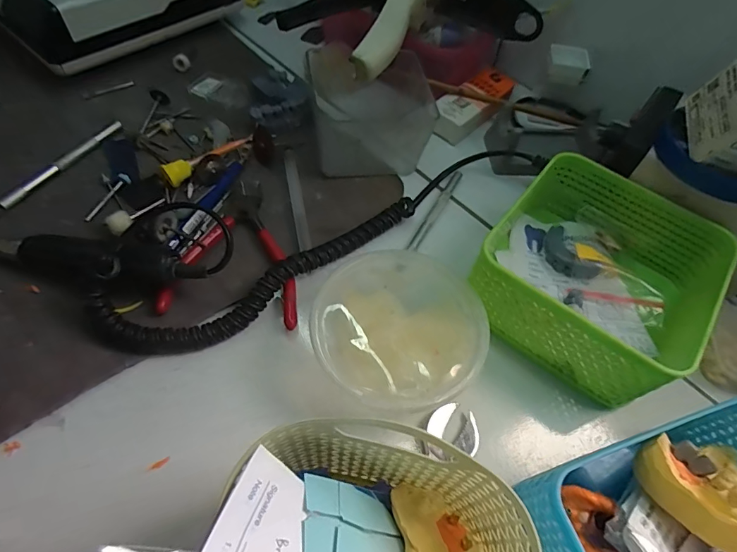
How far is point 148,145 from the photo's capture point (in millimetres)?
360

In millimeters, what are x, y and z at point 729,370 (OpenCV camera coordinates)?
(241, 63, 286)

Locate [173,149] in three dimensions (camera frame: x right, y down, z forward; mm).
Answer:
(-168, -109, 367)

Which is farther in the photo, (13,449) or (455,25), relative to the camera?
(455,25)

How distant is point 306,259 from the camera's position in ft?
0.969

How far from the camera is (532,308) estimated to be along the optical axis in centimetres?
25.9

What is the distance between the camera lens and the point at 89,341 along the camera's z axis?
26.3cm

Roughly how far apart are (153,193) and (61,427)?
7.16 inches

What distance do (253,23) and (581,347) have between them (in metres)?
0.466

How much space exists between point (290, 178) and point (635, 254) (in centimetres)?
27.4

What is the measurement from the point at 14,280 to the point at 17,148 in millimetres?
139

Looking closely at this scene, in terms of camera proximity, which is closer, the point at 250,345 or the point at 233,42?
the point at 250,345

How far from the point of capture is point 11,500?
0.722ft

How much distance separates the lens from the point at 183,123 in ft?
1.240

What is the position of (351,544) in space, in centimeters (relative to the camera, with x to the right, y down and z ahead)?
(-0.7, 11.0, 17.2)

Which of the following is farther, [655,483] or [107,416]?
[107,416]

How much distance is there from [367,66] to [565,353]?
25.2cm

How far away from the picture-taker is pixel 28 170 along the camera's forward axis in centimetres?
33.3

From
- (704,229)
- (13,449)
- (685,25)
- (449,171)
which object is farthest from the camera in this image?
(685,25)

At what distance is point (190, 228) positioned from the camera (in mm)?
316

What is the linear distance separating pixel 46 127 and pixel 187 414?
0.943 feet

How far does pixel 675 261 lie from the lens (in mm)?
309

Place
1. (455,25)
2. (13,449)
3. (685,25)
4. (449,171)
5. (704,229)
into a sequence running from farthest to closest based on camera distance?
(685,25) → (455,25) → (449,171) → (704,229) → (13,449)
